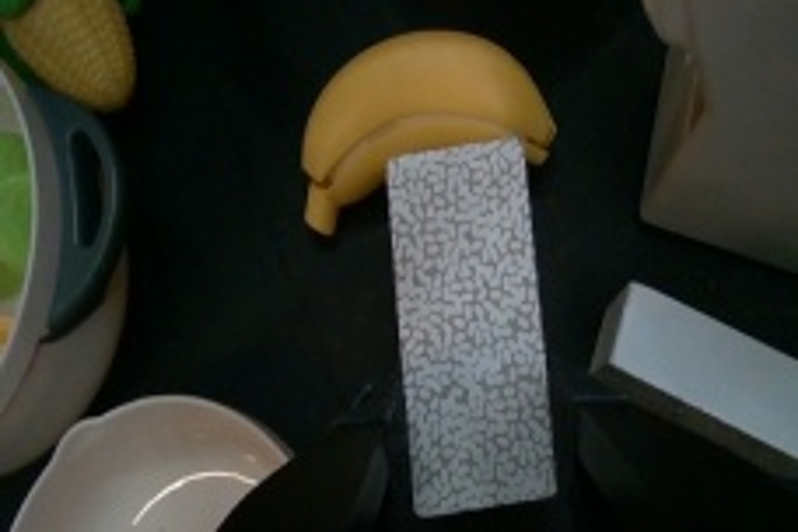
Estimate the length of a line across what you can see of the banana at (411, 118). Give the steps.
Real span ≈ 8.4 cm
Edges: (302, 155), (531, 78)
Span in pixels = √((531 - 302)² + (155 - 78)²) = 242 px
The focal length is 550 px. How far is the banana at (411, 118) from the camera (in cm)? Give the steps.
Distance = focal length · real span / span in pixels = 550 · 8.4 / 242 = 19.1 cm
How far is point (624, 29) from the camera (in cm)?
22.4
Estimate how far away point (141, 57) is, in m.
0.232
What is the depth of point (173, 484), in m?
0.198
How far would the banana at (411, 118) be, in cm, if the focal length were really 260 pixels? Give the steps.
Distance = focal length · real span / span in pixels = 260 · 8.4 / 242 = 9.0 cm
